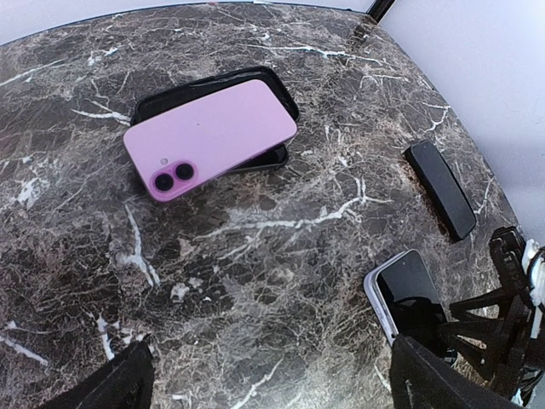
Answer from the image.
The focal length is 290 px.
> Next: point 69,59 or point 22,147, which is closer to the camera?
point 22,147
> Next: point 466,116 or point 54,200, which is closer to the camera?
point 54,200
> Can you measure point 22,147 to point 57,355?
~18.7 centimetres
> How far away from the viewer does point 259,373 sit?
~20.5 centimetres
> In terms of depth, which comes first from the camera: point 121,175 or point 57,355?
point 57,355
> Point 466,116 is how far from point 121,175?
~69.3 centimetres
